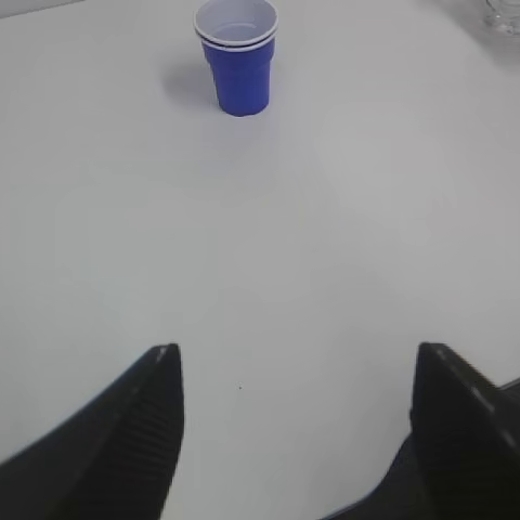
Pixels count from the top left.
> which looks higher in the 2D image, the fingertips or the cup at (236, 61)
In the 2D image, the cup at (236, 61) appears higher than the fingertips.
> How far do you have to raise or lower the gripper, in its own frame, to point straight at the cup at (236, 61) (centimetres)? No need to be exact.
You'd move 5 centimetres up.
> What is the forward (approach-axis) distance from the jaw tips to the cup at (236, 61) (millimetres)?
Around 370 millimetres forward.
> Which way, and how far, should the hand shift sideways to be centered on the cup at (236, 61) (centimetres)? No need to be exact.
Probably 5 centimetres to the left.
